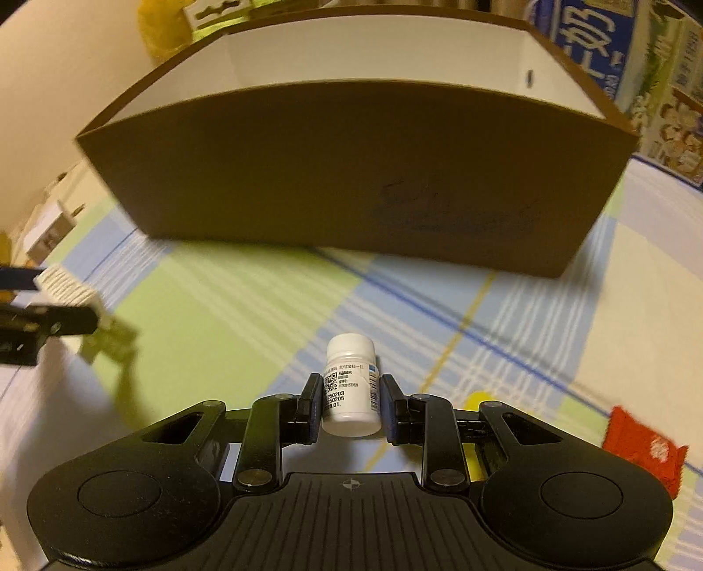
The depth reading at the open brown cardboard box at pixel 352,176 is 16 cm.
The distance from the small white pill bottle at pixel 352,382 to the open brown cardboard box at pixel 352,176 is 10 cm.
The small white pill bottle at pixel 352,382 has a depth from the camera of 13 cm.
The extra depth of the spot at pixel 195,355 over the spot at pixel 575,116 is 9 cm.
